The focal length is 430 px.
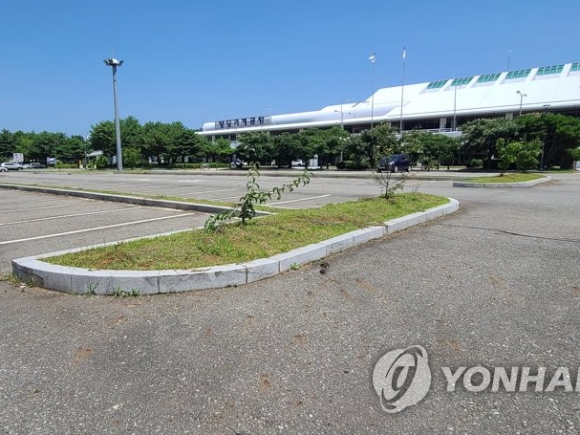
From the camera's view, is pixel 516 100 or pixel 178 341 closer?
pixel 178 341

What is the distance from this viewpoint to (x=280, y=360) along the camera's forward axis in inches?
120

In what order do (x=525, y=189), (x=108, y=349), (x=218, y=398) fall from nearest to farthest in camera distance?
(x=218, y=398) < (x=108, y=349) < (x=525, y=189)

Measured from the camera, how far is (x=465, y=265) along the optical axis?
18.3ft

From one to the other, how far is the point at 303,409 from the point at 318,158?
166ft

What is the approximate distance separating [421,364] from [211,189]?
56.0ft

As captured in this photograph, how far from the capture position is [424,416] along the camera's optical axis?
2523mm

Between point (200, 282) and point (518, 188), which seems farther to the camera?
point (518, 188)

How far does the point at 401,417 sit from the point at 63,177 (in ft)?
128

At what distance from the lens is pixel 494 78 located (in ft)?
235

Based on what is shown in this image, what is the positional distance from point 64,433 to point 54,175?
1786 inches

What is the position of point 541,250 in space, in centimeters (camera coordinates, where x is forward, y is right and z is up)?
(637, 339, -46)

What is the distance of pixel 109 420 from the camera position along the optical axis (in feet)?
7.59

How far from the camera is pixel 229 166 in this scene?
62185 mm

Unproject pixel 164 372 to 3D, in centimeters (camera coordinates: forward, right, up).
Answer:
(282, -84, -103)

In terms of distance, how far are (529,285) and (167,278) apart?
373cm

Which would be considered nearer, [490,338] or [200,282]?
[490,338]

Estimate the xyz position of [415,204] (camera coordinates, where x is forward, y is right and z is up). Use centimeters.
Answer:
(978, 266, 29)

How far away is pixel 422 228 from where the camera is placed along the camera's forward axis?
8.08 meters

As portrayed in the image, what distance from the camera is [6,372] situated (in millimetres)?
2715

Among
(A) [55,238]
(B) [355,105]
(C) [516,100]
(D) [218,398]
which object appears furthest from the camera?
(B) [355,105]

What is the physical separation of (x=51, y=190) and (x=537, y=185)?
19.9 meters

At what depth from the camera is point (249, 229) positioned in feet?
21.0
